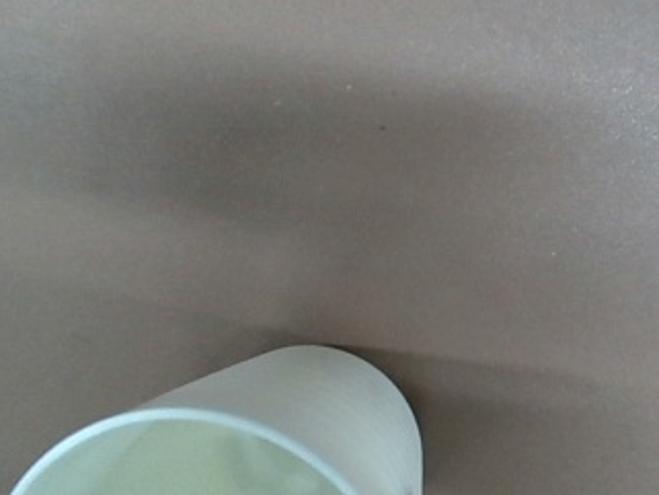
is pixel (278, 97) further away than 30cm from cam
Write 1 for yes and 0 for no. 0
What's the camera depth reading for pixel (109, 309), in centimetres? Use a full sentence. The picture puts pixel (109, 309) at a depth of 21.7cm.
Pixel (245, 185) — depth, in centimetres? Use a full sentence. Seen from the camera, pixel (245, 185) lies at a depth of 20.4cm.
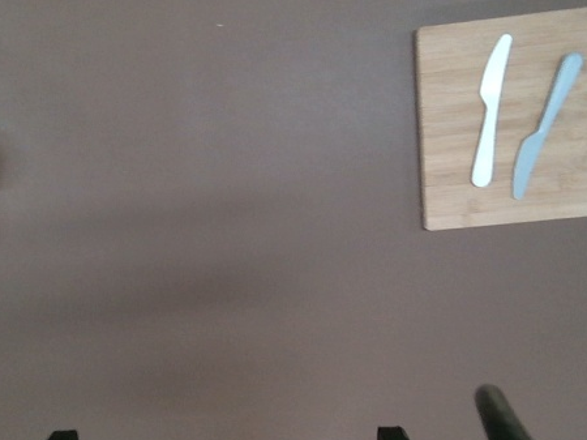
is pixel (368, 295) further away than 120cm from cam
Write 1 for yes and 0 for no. 0
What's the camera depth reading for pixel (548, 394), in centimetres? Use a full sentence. The picture puts pixel (548, 394) at a depth of 67.6cm.
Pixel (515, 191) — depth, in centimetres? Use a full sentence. Seen from the camera, pixel (515, 191) lies at a depth of 62.9cm.
